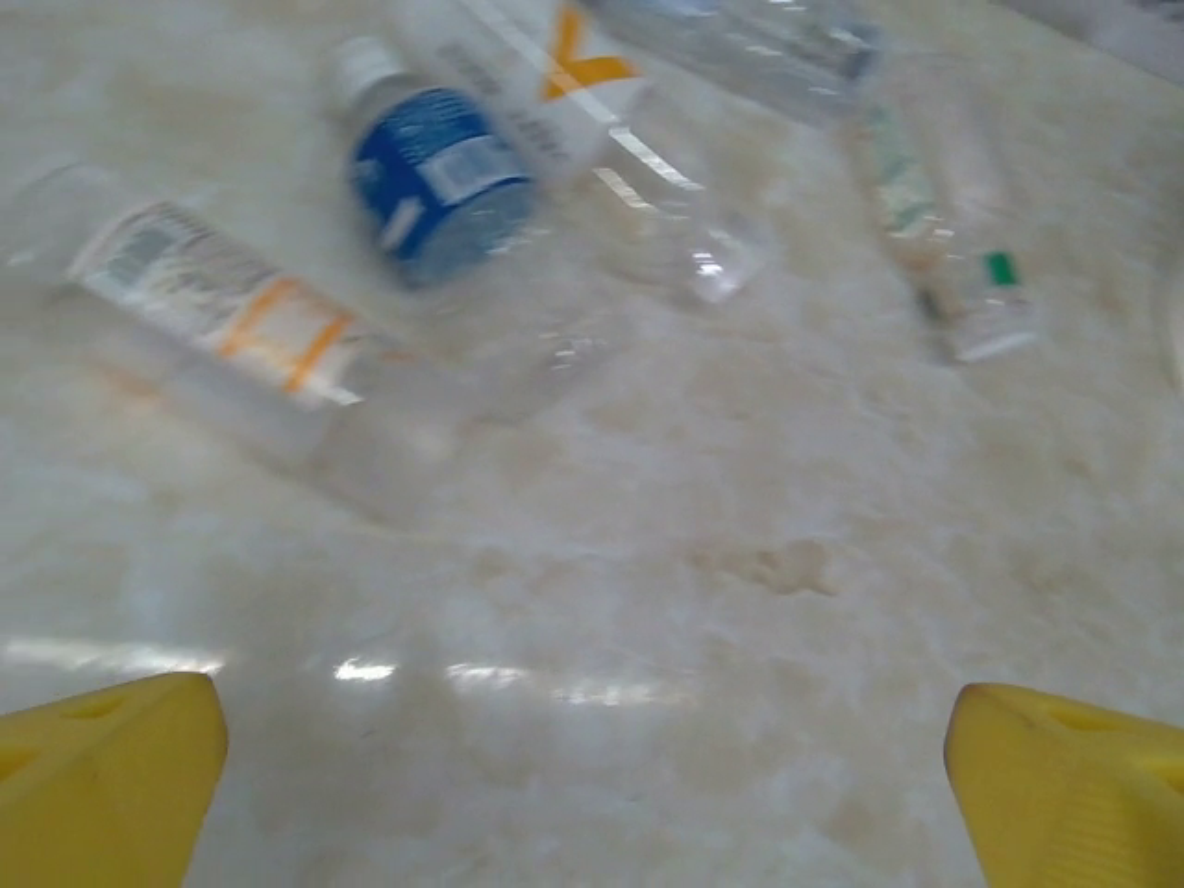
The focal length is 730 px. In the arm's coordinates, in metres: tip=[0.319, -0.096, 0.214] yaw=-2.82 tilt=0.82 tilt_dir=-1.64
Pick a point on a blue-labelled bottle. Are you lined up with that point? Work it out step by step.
Blue-labelled bottle: at (435, 185)
Spot straight below the gripper: (383, 679)
Offset right in the picture ≈ -0.004 m
Offset up in the picture ≈ 0.172 m
Picture right, in the arm's axes = (cos(yaw), sin(yaw)) = (cos(-2.82), sin(-2.82)) = (-0.949, -0.316)
Picture up, in the arm's axes = (-sin(yaw), cos(yaw)) = (0.316, -0.949)
Move = offset right * picture right + offset up * picture up = -0.004 * (-0.949, -0.316) + 0.172 * (0.316, -0.949) = (0.058, -0.162) m
Goal = tip + move = (0.319, -0.096) + (0.058, -0.162) = (0.377, -0.258) m
Length of the move = sqrt(0.058^2 + (-0.162)^2) = 0.172 m
Lined up (within 0.02 m)? 0.172 >= 0.02, so no
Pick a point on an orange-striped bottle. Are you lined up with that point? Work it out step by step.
Orange-striped bottle: at (243, 324)
Spot straight below the gripper: (383, 679)
Offset right in the picture ≈ -0.060 m
Offset up in the picture ≈ 0.108 m
Picture right, in the arm's axes = (cos(yaw), sin(yaw)) = (cos(-2.82), sin(-2.82)) = (-0.949, -0.316)
Picture up, in the arm's axes = (-sin(yaw), cos(yaw)) = (0.316, -0.949)
Move = offset right * picture right + offset up * picture up = -0.060 * (-0.949, -0.316) + 0.108 * (0.316, -0.949) = (0.091, -0.084) m
Goal = tip + move = (0.319, -0.096) + (0.091, -0.084) = (0.410, -0.180) m
Length of the move = sqrt(0.091^2 + (-0.084)^2) = 0.124 m
Lined up (within 0.02 m)? 0.124 >= 0.02, so no
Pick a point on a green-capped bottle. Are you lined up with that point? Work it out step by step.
Green-capped bottle: at (953, 259)
Spot straight below the gripper: (383, 679)
Offset right in the picture ≈ 0.275 m
Offset up in the picture ≈ 0.215 m
Picture right, in the arm's axes = (cos(yaw), sin(yaw)) = (cos(-2.82), sin(-2.82)) = (-0.949, -0.316)
Picture up, in the arm's axes = (-sin(yaw), cos(yaw)) = (0.316, -0.949)
Move = offset right * picture right + offset up * picture up = 0.275 * (-0.949, -0.316) + 0.215 * (0.316, -0.949) = (-0.193, -0.291) m
Goal = tip + move = (0.319, -0.096) + (-0.193, -0.291) = (0.126, -0.387) m
Length of the move = sqrt((-0.193)^2 + (-0.291)^2) = 0.349 m
Lined up (within 0.02 m)? 0.349 >= 0.02, so no
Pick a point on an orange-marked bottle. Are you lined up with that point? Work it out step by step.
Orange-marked bottle: at (611, 130)
Spot straight below the gripper: (383, 679)
Offset right in the picture ≈ 0.064 m
Offset up in the picture ≈ 0.215 m
Picture right, in the arm's axes = (cos(yaw), sin(yaw)) = (cos(-2.82), sin(-2.82)) = (-0.949, -0.316)
Picture up, in the arm's axes = (-sin(yaw), cos(yaw)) = (0.316, -0.949)
Move = offset right * picture right + offset up * picture up = 0.064 * (-0.949, -0.316) + 0.215 * (0.316, -0.949) = (0.007, -0.224) m
Goal = tip + move = (0.319, -0.096) + (0.007, -0.224) = (0.326, -0.320) m
Length of the move = sqrt(0.007^2 + (-0.224)^2) = 0.224 m
Lined up (within 0.02 m)? 0.224 >= 0.02, so no
